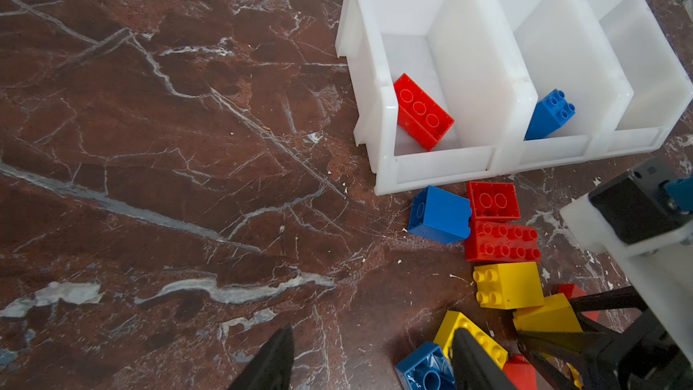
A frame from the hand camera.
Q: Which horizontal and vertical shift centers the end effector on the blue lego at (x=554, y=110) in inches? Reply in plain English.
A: Depth aside, aligning with the blue lego at (x=554, y=110) needs a move of 7.4 inches right and 1.2 inches up.
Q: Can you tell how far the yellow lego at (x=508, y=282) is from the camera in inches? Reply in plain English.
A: Seen from the camera, the yellow lego at (x=508, y=282) lies at a depth of 8.5 inches.
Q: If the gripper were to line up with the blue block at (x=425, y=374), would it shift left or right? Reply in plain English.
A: From the hand's current position, the blue block at (x=425, y=374) is to the right.
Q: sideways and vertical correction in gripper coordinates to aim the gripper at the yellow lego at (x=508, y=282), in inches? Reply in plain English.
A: The alignment correction needed for the yellow lego at (x=508, y=282) in the gripper's own frame is 4.3 inches right and 2.8 inches down.
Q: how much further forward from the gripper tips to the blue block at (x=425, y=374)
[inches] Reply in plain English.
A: The approach depth from the fingertips to the blue block at (x=425, y=374) is about 2.1 inches.
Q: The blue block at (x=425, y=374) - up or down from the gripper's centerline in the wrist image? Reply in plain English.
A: To aim directly at the blue block at (x=425, y=374), the end effector must shift, in its own camera frame, down.
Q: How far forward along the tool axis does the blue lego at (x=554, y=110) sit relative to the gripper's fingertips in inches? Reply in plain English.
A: In the gripper's forward direction, the gap from the tips to the blue lego at (x=554, y=110) measures 8.5 inches.
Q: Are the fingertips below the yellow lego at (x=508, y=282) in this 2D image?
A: Yes.
